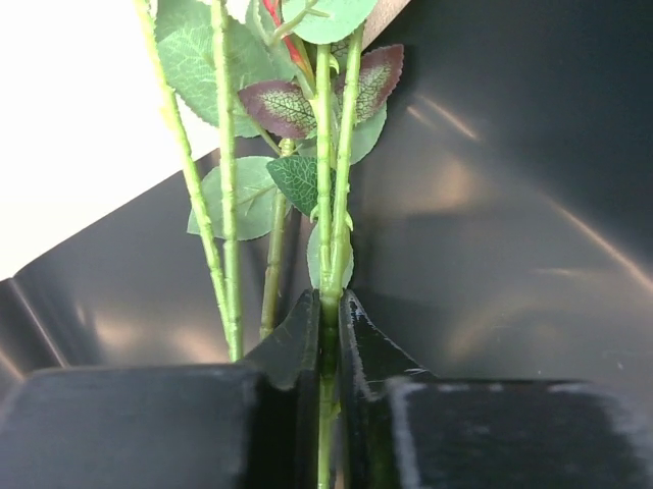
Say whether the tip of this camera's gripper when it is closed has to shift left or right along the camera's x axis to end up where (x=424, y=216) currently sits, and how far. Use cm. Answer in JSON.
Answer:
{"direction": "right", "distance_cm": 3.4}

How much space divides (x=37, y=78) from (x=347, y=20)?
6.04 inches

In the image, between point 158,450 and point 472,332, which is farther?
point 472,332

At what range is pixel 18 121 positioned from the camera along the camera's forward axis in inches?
7.03

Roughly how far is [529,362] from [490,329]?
1.7 cm

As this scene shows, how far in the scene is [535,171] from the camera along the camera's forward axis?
0.136 m

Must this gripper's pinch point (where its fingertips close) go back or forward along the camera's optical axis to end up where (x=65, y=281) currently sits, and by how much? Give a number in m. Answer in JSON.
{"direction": "forward", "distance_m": 0.024}

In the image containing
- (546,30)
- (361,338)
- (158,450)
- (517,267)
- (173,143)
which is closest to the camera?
(158,450)

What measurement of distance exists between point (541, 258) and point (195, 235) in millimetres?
129

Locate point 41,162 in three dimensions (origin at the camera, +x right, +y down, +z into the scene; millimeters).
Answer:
(-131, -40, 177)

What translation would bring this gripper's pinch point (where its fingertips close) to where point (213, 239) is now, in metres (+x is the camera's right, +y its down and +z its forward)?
(-0.043, -0.022, -0.002)

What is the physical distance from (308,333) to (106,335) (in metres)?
0.116

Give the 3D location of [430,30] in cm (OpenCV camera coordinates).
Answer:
(3.2, -7.4, 13.3)

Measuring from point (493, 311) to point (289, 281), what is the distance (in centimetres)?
7.5

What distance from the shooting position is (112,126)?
0.169 metres

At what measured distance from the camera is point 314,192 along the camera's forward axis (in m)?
0.130

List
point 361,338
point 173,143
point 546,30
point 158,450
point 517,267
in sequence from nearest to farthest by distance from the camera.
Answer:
point 158,450
point 361,338
point 546,30
point 517,267
point 173,143

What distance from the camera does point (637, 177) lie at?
0.124 m

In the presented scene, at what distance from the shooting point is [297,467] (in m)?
0.062

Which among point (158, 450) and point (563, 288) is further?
point (563, 288)

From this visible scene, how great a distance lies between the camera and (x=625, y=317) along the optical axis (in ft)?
0.442

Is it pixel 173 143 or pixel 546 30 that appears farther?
pixel 173 143

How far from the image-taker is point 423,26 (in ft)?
0.438

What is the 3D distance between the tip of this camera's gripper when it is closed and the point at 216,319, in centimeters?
4.7

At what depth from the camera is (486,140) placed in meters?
0.140

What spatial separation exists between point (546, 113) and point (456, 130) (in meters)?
0.029

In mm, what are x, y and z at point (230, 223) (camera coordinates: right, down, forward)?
(-36, -9, 138)
